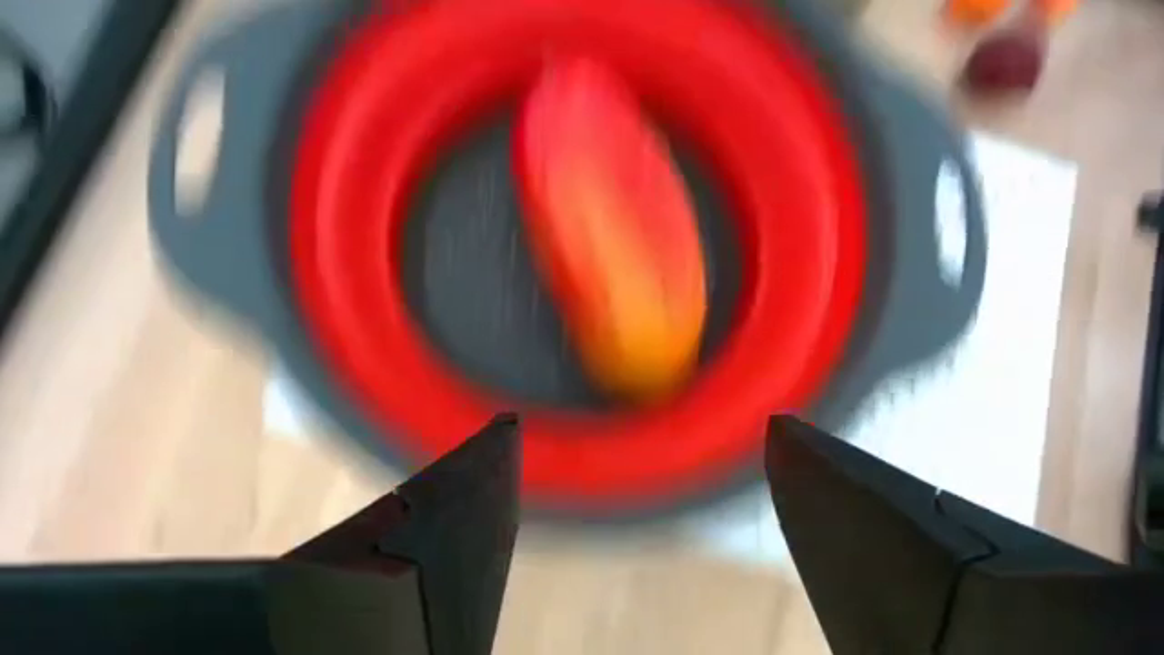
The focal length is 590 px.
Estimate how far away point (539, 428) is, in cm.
18.3
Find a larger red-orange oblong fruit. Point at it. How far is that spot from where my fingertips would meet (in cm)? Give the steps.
Where the fingertips would meet: pixel (641, 437), depth ≈ 11.0 cm
Larger red-orange oblong fruit: pixel (610, 228), depth ≈ 19.9 cm
Forward = object depth - fingertip depth = 19.9 - 11.0 = 8.9 cm
Right of the fingertips ≈ -0.2 cm
Down from the fingertips ≈ -5.5 cm
Total distance = sqrt(forward^2 + right^2 + down^2) = sqrt(8.9^2 + (-0.2)^2 + (-5.5)^2) = 10.5 cm
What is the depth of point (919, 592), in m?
0.064
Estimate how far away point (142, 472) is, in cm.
33.3
